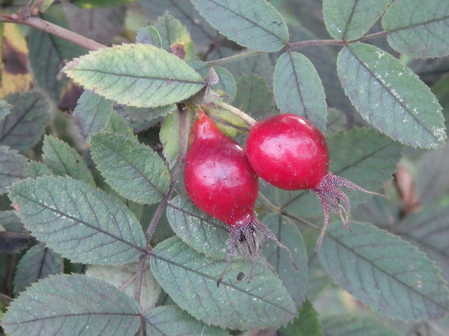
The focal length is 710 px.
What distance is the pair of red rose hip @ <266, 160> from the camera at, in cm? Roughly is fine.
15 cm

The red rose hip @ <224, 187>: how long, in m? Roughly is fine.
0.04 m

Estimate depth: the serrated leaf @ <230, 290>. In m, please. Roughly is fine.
0.16 m

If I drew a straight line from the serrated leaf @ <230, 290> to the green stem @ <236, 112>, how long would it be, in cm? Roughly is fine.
4 cm

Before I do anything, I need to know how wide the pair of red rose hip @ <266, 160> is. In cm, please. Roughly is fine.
4 cm

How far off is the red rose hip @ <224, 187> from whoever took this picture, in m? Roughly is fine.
0.15 m

